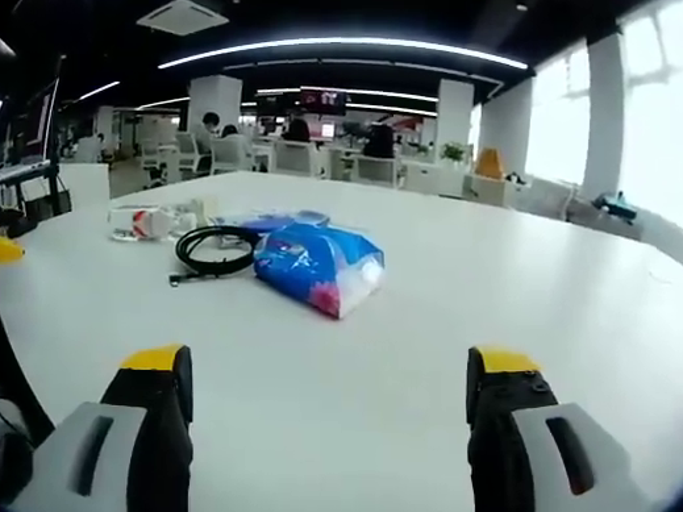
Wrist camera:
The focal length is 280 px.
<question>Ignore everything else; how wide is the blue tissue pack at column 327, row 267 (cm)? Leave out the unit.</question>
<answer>9.4</answer>
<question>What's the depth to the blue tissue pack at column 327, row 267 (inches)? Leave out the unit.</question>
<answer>11.7</answer>
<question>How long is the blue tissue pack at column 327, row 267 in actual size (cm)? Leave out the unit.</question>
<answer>15.1</answer>
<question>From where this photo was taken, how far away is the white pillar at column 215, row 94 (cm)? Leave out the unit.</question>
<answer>498.6</answer>
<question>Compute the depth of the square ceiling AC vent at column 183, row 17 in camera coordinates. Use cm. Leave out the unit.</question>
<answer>287.4</answer>
